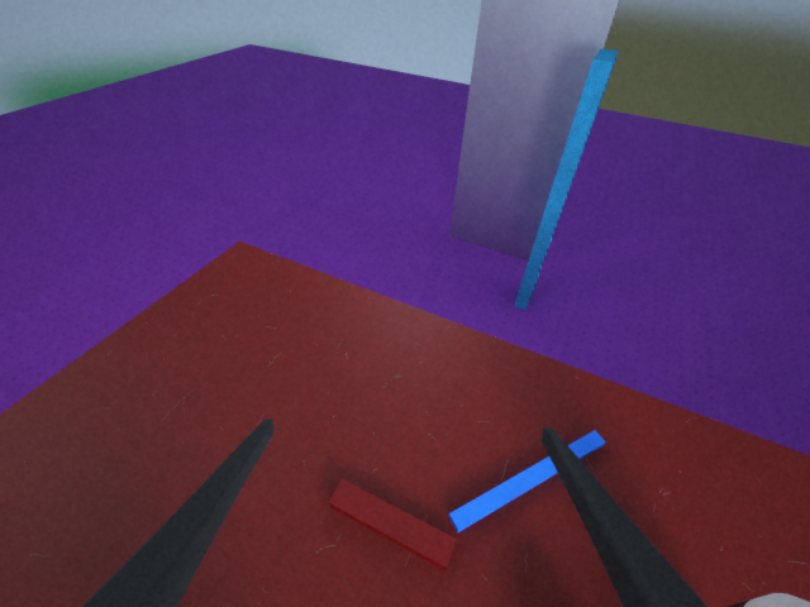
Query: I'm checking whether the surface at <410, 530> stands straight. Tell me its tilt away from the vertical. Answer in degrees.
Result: 90°
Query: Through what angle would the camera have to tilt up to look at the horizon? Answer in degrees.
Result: 45°
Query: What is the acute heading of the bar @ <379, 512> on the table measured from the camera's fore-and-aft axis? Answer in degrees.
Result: 66°
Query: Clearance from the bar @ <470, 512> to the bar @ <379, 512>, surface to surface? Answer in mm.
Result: 9 millimetres
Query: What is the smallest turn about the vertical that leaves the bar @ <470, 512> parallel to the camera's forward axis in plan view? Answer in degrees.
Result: 61°
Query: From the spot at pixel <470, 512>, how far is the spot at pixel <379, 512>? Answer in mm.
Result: 92 millimetres
